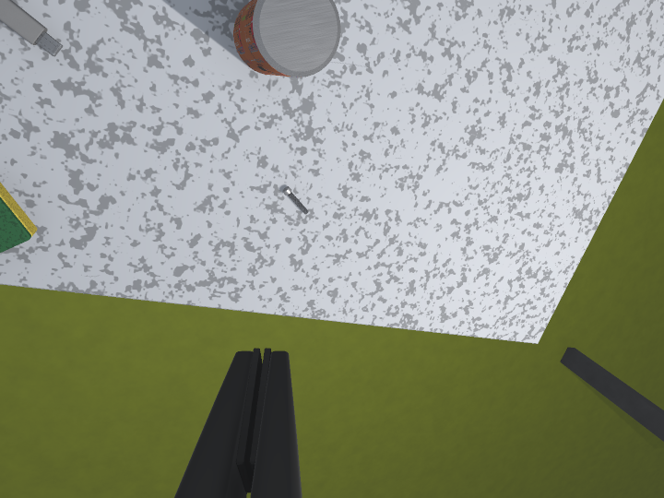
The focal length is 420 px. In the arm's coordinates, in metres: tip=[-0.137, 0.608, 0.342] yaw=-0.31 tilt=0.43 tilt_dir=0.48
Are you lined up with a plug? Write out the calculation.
Plug: at (28, 27)
Spot straight below the gripper: (198, 143)
Offset right in the image ~ -0.121 m
Offset up in the image ~ 0.100 m
Image right, in the arm's axes = (cos(yaw), sin(yaw)) = (cos(-0.31), sin(-0.31)) = (0.952, -0.305)
Image up, in the arm's axes = (-sin(yaw), cos(yaw)) = (0.305, 0.952)
Move = offset right * image right + offset up * image up = -0.121 * (0.952, -0.305) + 0.100 * (0.305, 0.952) = (-0.085, 0.132) m
New position = tip + move = (-0.137, 0.608) + (-0.085, 0.132) = (-0.222, 0.740) m
Length of the move = sqrt((-0.085)**2 + 0.132**2) = 0.157 m
Lined up (within 0.02 m)? 0.157 >= 0.02, so no
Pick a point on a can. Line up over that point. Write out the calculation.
Can: at (288, 36)
Spot straight below the gripper: (198, 143)
Offset right in the image ~ 0.067 m
Offset up in the image ~ 0.091 m
Image right, in the arm's axes = (cos(yaw), sin(yaw)) = (cos(-0.31), sin(-0.31)) = (0.952, -0.305)
Image up, in the arm's axes = (-sin(yaw), cos(yaw)) = (0.305, 0.952)
Move = offset right * image right + offset up * image up = 0.067 * (0.952, -0.305) + 0.091 * (0.305, 0.952) = (0.092, 0.066) m
New position = tip + move = (-0.137, 0.608) + (0.092, 0.066) = (-0.045, 0.674) m
Length of the move = sqrt(0.092**2 + 0.066**2) = 0.113 m
Lined up to begin with (within 0.02 m)? 0.113 >= 0.02, so no
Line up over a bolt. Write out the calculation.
Bolt: at (295, 199)
Spot straight below the gripper: (198, 143)
Offset right in the image ~ 0.097 m
Offset up in the image ~ -0.066 m
Image right, in the arm's axes = (cos(yaw), sin(yaw)) = (cos(-0.31), sin(-0.31)) = (0.952, -0.305)
Image up, in the arm's axes = (-sin(yaw), cos(yaw)) = (0.305, 0.952)
Move = offset right * image right + offset up * image up = 0.097 * (0.952, -0.305) + (-0.066) * (0.305, 0.952) = (0.072, -0.092) m
New position = tip + move = (-0.137, 0.608) + (0.072, -0.092) = (-0.065, 0.516) m
Length of the move = sqrt(0.072**2 + (-0.092)**2) = 0.117 m
Lined up to begin with (within 0.02 m)? 0.117 >= 0.02, so no
